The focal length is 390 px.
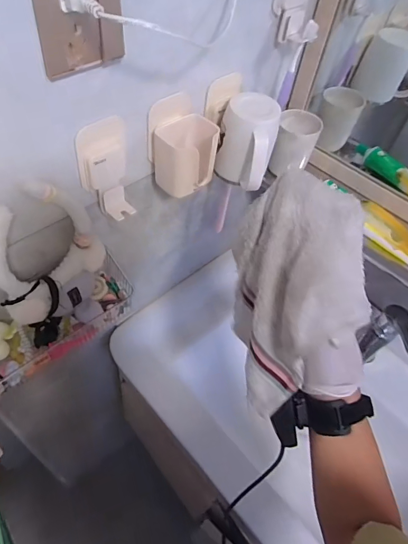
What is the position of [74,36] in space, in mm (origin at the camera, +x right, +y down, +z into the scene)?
(-121, -220, 347)

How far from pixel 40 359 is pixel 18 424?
1.386 ft

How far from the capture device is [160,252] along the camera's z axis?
736 millimetres

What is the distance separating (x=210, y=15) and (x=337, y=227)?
0.29m

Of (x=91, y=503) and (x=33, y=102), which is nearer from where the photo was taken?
(x=33, y=102)

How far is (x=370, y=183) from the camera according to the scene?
680 millimetres

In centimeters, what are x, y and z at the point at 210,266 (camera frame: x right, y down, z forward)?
(1.1, -1.4, 85.1)

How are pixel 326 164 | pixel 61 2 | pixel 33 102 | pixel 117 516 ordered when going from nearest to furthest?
pixel 61 2
pixel 33 102
pixel 326 164
pixel 117 516

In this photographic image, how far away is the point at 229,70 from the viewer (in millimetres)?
537

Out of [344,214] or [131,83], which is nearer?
[344,214]

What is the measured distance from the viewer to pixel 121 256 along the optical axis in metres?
0.65

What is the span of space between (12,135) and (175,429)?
542 millimetres

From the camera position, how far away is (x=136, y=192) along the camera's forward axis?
567 mm

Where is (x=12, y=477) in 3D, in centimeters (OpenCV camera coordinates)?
(-71.0, 75.7, 142.7)

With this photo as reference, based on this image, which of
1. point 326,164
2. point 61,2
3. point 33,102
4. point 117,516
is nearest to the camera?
point 61,2

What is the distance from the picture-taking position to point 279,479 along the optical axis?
0.69 meters

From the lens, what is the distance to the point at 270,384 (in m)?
0.42

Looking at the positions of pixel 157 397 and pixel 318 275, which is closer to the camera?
pixel 318 275

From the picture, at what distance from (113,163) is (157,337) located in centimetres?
40.6

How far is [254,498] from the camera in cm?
65.2

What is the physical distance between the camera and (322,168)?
70.2 cm

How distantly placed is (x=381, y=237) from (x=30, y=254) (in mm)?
513

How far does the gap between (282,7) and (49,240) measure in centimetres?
43.5
